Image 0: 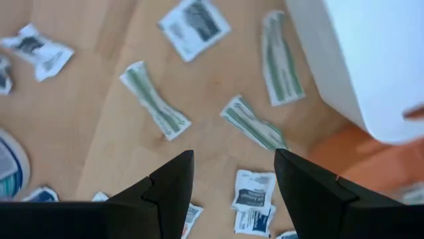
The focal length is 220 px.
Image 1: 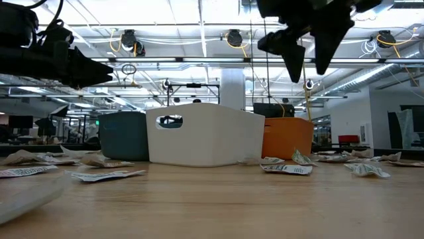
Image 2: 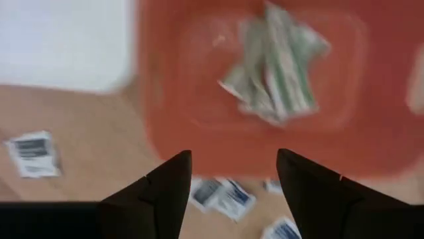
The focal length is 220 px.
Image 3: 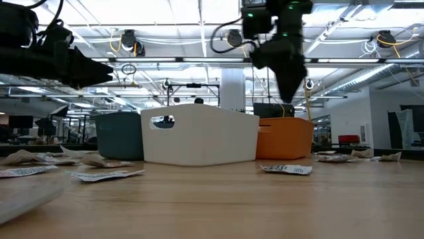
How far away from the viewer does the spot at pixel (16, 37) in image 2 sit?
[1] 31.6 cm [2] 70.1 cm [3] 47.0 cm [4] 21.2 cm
[4]
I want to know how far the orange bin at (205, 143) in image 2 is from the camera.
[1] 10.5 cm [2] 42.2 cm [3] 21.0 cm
[3]
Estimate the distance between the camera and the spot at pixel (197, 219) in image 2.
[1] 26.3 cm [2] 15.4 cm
[1]
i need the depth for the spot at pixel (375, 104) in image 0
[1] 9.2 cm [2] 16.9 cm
[2]
